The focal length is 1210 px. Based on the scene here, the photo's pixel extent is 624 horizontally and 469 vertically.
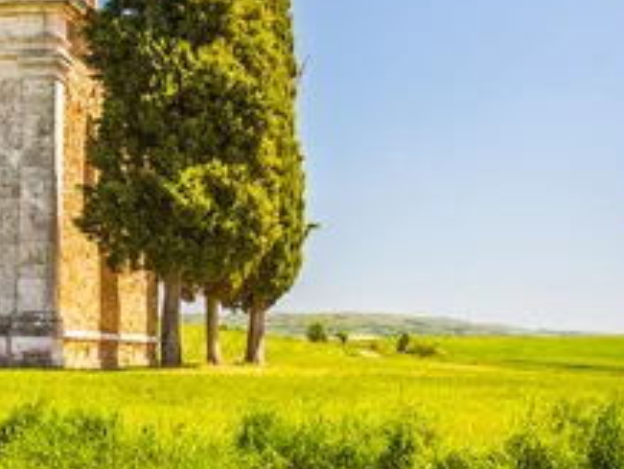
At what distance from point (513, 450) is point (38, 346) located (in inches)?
659

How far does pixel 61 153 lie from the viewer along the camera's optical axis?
27142 mm

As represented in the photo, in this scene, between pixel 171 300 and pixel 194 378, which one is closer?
pixel 194 378

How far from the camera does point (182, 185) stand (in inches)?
1010

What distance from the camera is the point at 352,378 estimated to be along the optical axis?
24.9 m

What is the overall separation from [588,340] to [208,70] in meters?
50.7

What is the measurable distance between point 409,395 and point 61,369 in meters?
9.07

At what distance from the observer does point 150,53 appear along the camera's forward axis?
26098 mm

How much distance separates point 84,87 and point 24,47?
3.12 m

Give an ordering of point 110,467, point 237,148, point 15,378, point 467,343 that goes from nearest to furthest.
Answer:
1. point 110,467
2. point 15,378
3. point 237,148
4. point 467,343

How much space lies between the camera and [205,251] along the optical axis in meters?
26.2

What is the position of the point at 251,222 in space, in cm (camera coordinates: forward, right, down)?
(2648, -132, -25)

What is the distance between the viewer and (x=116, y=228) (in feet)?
85.6

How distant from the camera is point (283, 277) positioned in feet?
104

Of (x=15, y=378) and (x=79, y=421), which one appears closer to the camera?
(x=79, y=421)

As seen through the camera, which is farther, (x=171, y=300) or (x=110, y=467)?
(x=171, y=300)

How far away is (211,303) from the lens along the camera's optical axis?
1247 inches

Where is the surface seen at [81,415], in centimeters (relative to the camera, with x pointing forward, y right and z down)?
(1264, -240, 189)

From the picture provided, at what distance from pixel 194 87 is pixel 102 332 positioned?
7.11 m

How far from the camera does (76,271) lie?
28.1m

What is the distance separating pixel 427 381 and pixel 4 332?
29.7ft

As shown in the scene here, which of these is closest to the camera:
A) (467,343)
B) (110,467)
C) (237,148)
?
(110,467)

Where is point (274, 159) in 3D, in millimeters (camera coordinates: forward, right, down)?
(27808, -862, -1705)
